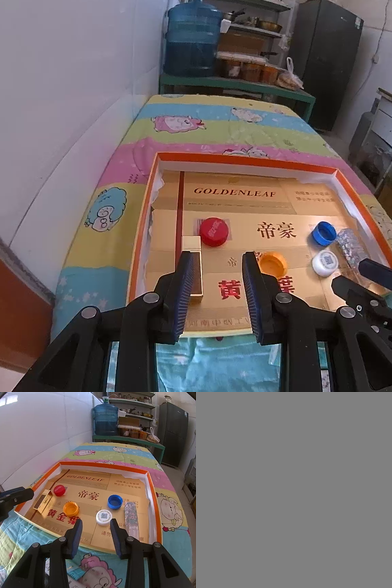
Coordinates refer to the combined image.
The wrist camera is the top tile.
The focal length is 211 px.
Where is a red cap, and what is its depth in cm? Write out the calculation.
Pixel: (213, 231)
Edge pixels: (198, 232), (229, 232)
Span in pixels = 229 - 198 = 31 px
Actual span ≈ 3.2 cm
Depth = focal length · actual span / span in pixels = 211 · 3.2 / 31 = 21.8 cm
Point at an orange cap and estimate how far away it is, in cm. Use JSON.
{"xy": [273, 263], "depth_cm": 20.3}
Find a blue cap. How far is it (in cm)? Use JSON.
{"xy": [324, 233], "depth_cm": 24.1}
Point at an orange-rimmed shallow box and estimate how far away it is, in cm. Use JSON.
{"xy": [247, 159], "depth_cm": 30.2}
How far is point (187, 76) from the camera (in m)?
0.860
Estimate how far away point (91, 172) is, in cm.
25.0
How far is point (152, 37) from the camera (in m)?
0.516
